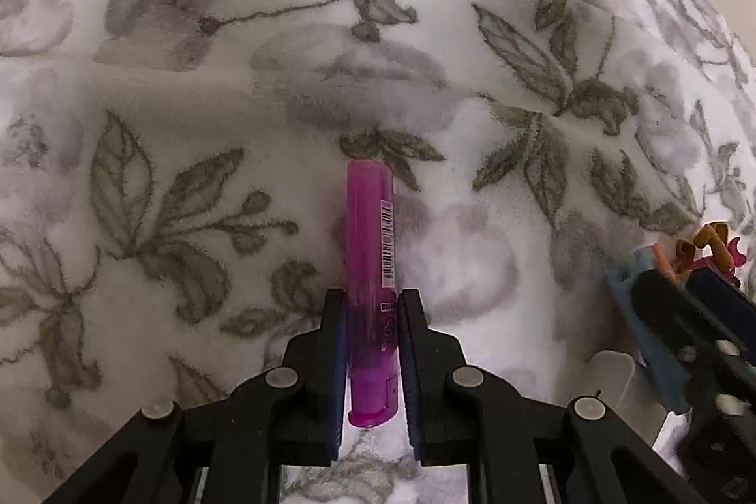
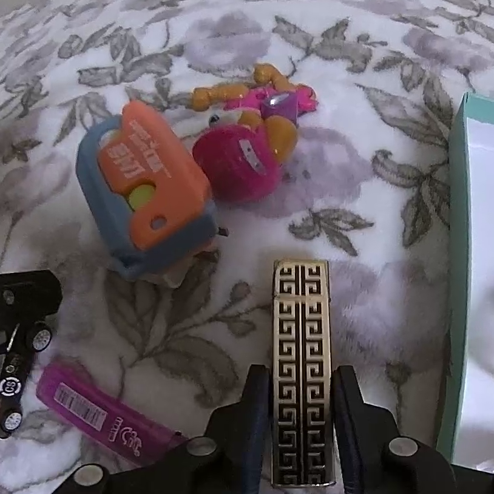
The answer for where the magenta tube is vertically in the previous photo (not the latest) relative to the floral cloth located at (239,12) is down.
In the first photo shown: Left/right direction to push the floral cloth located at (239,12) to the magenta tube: right.
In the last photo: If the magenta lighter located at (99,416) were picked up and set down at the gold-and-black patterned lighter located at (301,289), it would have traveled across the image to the right.
